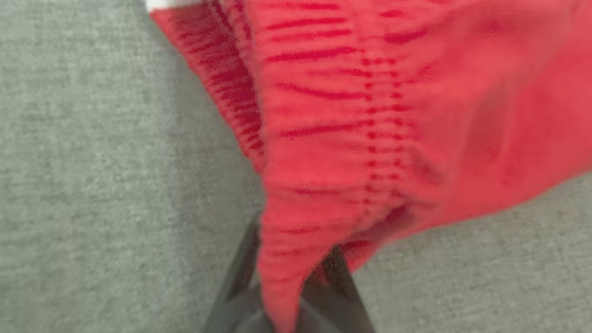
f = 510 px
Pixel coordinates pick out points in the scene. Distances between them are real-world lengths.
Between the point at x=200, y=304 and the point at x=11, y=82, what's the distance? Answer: ~0.056 m
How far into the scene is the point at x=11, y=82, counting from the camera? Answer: ~0.095 m
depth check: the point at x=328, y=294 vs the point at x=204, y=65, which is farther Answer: The point at x=204, y=65
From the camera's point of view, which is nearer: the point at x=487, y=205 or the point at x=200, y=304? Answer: The point at x=200, y=304
